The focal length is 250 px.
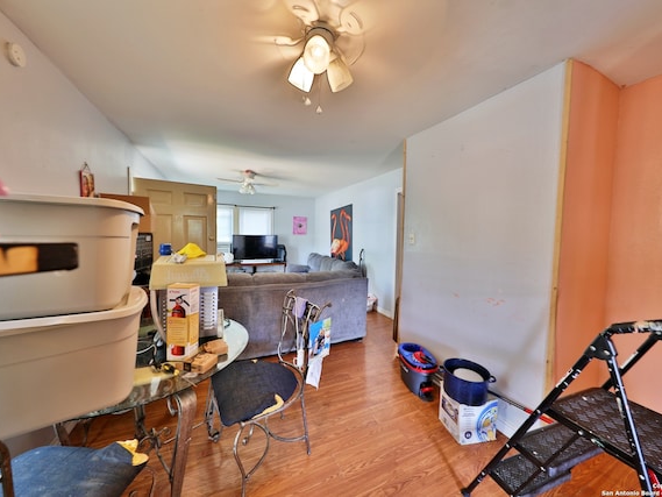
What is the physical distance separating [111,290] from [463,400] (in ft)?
5.95

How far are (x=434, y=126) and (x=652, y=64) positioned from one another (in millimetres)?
1126

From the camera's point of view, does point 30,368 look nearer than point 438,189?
Yes

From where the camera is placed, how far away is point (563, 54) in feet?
4.13

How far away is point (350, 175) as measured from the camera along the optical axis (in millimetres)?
3850

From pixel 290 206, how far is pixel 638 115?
5404 mm

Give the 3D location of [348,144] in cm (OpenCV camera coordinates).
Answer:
(18, -107, 255)

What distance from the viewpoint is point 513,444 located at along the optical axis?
3.42 feet

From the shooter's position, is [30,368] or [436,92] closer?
[30,368]

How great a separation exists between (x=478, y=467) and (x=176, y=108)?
305 cm

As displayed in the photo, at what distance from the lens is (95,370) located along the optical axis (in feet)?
1.76

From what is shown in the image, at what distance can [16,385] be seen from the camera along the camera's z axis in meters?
0.45

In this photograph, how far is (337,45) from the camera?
47.3 inches

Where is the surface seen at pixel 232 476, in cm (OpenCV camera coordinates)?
(-51, 118, 127)

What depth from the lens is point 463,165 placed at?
184cm

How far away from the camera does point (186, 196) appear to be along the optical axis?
123 inches

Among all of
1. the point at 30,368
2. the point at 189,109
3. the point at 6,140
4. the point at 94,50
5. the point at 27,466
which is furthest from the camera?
the point at 189,109

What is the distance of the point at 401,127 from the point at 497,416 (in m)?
2.25

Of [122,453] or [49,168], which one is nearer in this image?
[122,453]

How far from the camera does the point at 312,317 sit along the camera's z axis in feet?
4.58

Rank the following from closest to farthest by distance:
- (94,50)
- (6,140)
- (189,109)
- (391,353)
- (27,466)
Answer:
(27,466), (6,140), (94,50), (189,109), (391,353)

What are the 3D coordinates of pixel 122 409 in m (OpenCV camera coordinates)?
(-0.70, 0.54, 0.82)

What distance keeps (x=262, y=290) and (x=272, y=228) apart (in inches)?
145
